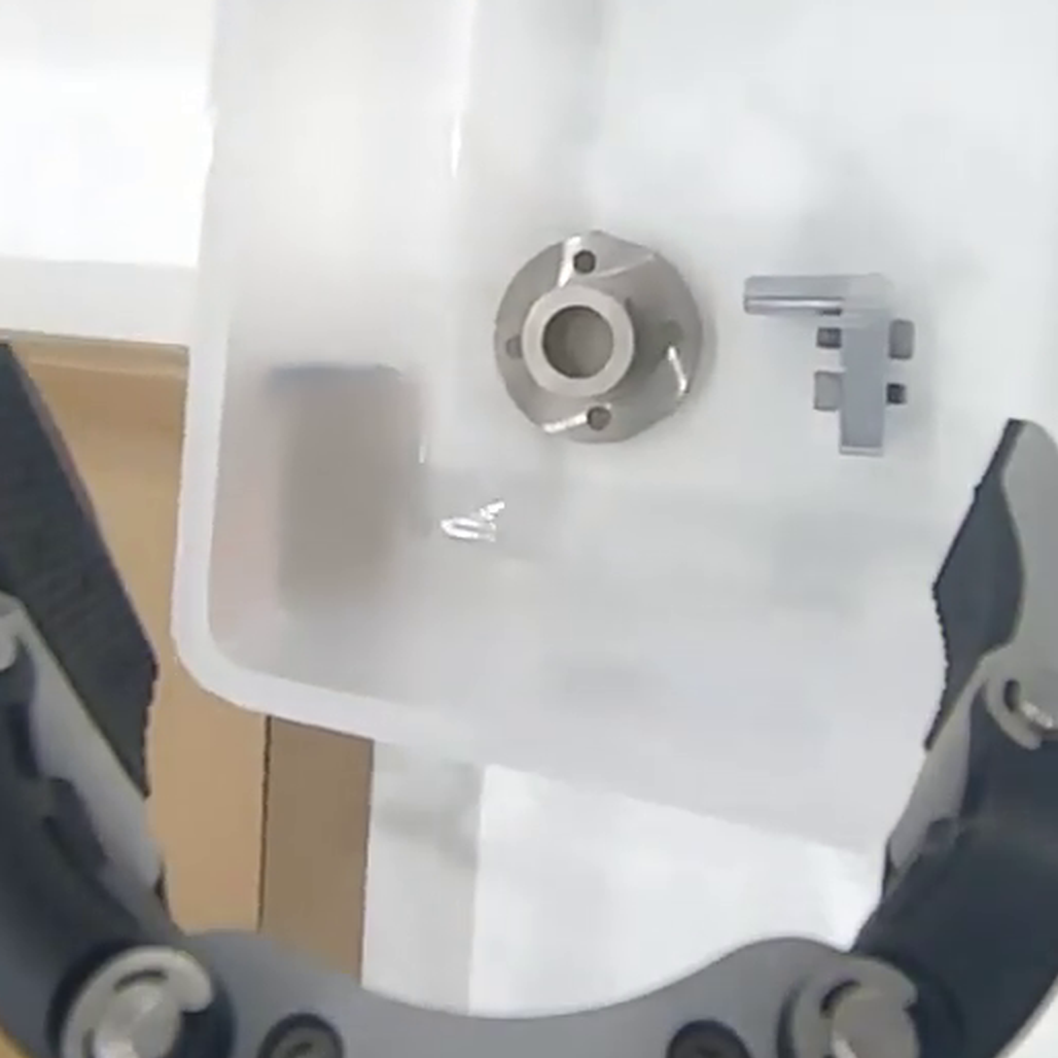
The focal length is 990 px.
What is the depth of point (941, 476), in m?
0.237
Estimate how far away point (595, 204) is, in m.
0.261
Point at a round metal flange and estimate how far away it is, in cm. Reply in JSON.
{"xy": [597, 328], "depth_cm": 24.8}
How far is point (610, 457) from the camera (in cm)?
26.4
